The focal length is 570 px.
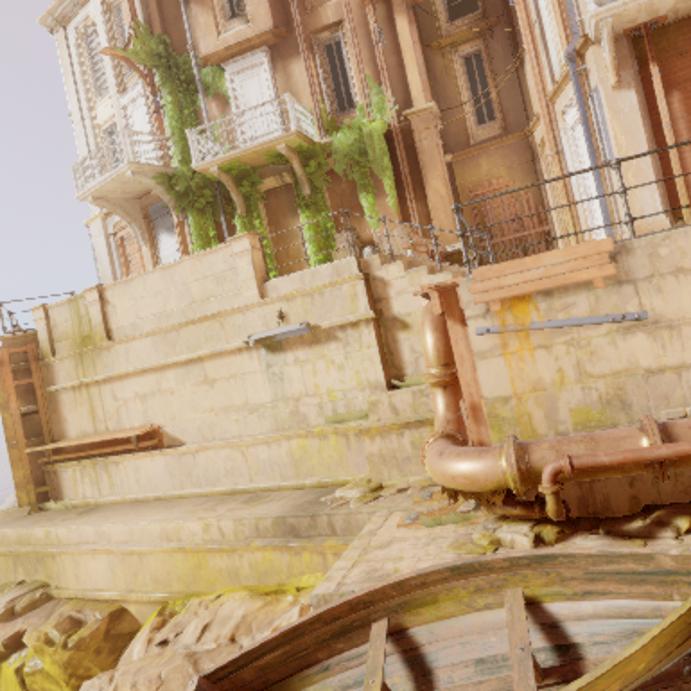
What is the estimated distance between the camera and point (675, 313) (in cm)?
649

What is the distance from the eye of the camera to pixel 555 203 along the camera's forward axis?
16616mm

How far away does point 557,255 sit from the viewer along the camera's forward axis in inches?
269

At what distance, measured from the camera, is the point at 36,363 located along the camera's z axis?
666 inches

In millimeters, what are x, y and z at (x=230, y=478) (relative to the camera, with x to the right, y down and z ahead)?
(-2626, 3031, 13512)

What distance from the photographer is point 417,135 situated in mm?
16683

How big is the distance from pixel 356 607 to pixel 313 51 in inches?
664

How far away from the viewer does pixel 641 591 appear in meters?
5.32

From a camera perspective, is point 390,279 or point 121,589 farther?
point 121,589

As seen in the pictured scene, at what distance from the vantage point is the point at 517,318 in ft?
23.3

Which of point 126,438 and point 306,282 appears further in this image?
point 126,438

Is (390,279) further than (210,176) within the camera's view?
No

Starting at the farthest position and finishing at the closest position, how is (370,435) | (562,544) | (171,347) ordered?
1. (171,347)
2. (370,435)
3. (562,544)

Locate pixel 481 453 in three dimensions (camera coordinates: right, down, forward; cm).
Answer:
(163, 126, 681)

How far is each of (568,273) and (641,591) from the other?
3.48m

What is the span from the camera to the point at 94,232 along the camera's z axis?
23130 millimetres

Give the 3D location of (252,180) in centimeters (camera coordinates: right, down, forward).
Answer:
(-297, -535, 1838)

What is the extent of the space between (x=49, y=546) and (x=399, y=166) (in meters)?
13.8

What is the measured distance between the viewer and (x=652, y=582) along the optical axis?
17.1 ft

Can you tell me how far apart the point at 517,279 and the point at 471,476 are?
246cm

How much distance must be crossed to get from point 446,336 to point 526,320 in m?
1.98

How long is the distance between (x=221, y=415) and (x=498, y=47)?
13.9 m

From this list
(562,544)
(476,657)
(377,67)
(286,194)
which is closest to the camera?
(476,657)
